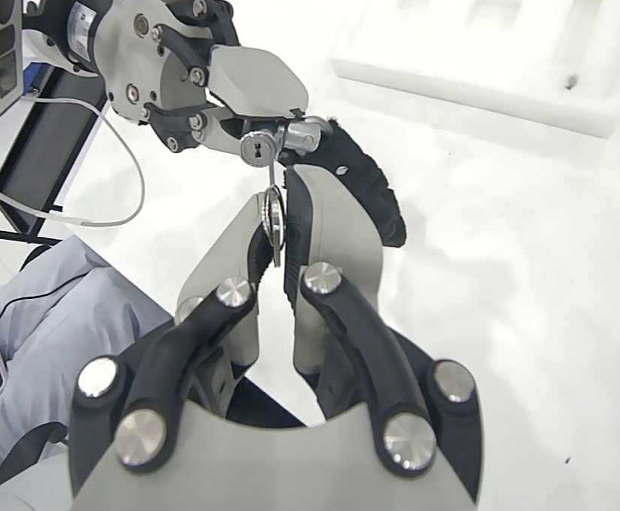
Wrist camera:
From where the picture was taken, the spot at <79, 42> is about 18.6 centimetres away.
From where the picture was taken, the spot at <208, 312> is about 8.3 centimetres away.
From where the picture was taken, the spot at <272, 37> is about 49.4 centimetres away.
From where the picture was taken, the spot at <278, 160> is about 18.0 centimetres away.
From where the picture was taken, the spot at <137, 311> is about 71.8 centimetres away.
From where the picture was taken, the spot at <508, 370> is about 35.8 centimetres away.
